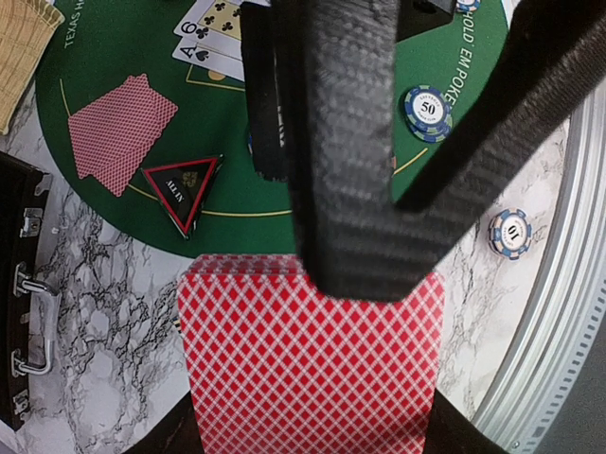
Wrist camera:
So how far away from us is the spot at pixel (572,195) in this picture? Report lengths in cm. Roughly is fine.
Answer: The depth is 24 centimetres.
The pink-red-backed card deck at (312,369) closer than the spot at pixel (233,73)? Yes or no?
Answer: yes
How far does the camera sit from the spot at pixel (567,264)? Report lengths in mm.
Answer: Depth: 247 millimetres.
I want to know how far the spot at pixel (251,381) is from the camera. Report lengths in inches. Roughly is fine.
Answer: Close to 3 inches.
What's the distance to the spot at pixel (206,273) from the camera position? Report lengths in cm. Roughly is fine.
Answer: About 7 centimetres from the camera.
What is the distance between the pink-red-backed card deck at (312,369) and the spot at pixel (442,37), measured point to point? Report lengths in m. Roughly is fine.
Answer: 0.28 metres or so.
